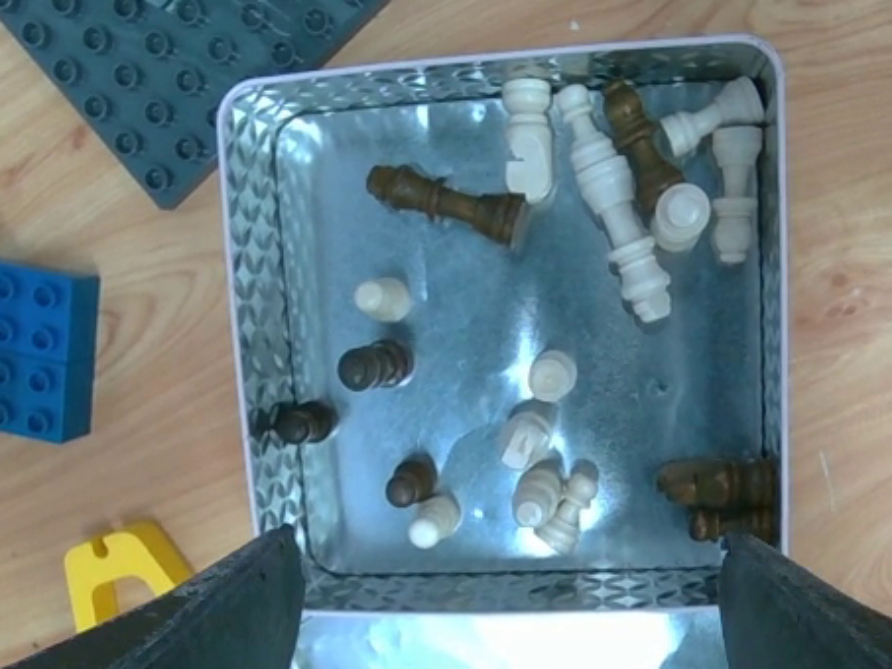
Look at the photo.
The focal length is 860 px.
The dark grey studded plate at (144, 61) sideways from the fingers: how far? 13.1 centimetres to the left
how far forward must the claw go to be level with the dark grey studded plate at (144, 61) about 21.3 centimetres
side-to-side offset of the blue brick at (40, 390) from fingertips 17.9 centimetres to the left
